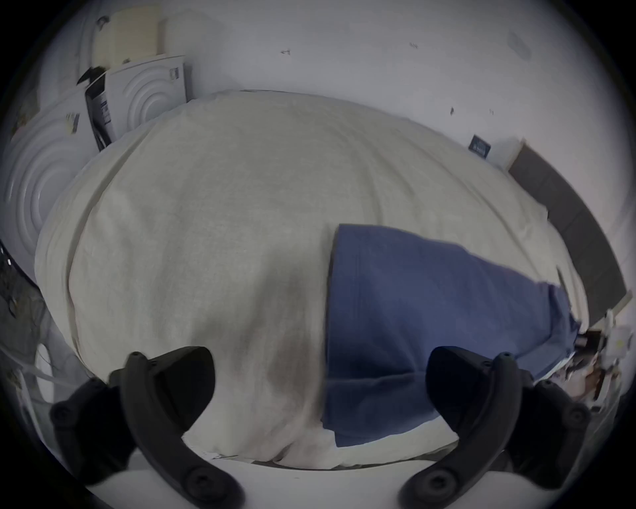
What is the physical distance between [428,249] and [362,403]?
169 millimetres

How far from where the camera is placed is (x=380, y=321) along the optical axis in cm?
14.1

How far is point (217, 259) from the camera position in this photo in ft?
0.495

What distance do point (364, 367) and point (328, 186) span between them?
0.203 meters

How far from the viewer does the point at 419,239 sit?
0.198 metres

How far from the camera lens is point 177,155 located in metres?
0.242

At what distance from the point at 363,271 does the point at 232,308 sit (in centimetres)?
11.4

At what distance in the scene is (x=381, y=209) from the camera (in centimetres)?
22.2

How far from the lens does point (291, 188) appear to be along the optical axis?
0.218 m

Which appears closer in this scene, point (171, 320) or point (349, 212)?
point (171, 320)

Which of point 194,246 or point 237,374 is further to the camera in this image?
point 194,246

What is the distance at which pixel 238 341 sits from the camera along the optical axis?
0.389 feet

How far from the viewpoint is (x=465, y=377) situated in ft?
0.155

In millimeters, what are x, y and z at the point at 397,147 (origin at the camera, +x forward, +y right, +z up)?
(367, 181, 247)

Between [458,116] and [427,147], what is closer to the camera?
[427,147]

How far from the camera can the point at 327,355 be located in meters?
0.125

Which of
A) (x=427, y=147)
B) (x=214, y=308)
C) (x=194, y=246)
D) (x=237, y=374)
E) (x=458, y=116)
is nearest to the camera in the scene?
(x=237, y=374)

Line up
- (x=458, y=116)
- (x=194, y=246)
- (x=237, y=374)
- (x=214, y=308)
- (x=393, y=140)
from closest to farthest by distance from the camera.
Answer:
(x=237, y=374) < (x=214, y=308) < (x=194, y=246) < (x=393, y=140) < (x=458, y=116)

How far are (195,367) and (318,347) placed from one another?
8.6cm

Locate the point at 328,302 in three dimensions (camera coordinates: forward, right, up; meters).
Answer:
(0.146, 0.008, -0.038)

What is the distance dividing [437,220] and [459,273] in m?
0.089

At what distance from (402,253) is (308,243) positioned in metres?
0.096

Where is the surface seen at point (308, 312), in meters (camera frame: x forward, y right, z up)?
(0.139, -0.007, -0.044)
